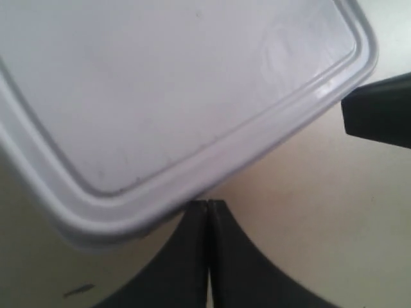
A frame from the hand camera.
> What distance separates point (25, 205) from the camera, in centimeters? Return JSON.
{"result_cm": 15.5}
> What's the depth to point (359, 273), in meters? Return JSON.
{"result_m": 0.211}
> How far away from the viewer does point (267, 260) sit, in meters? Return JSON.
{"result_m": 0.077}
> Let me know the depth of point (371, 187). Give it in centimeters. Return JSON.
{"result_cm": 22.9}
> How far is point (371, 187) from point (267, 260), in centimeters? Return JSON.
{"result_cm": 18.5}
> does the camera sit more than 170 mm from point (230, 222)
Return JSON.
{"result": false}
